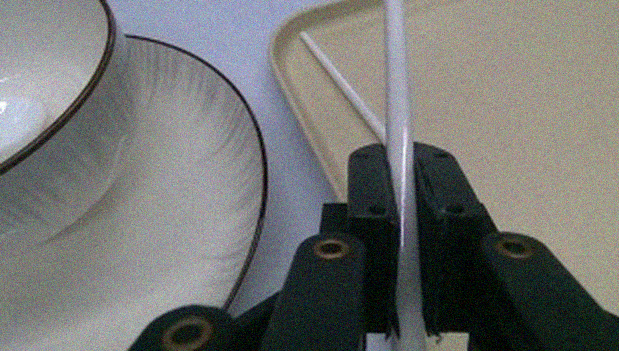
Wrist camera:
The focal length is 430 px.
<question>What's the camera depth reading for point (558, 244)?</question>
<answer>166mm.</answer>
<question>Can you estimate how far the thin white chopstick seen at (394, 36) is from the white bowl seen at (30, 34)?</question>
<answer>146mm.</answer>
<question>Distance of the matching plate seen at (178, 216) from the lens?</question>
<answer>183mm.</answer>
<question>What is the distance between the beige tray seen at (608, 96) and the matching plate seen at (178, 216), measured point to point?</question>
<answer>213mm.</answer>
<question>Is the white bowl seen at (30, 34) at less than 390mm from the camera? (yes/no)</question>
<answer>Yes.</answer>
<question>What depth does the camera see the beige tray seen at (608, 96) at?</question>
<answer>204mm.</answer>
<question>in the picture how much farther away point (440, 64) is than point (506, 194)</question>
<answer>44mm.</answer>
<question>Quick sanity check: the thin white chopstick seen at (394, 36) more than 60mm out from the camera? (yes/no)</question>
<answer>Yes.</answer>
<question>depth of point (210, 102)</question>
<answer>196mm.</answer>
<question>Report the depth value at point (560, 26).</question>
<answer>233mm.</answer>
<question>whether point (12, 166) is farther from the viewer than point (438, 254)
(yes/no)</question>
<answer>Yes.</answer>
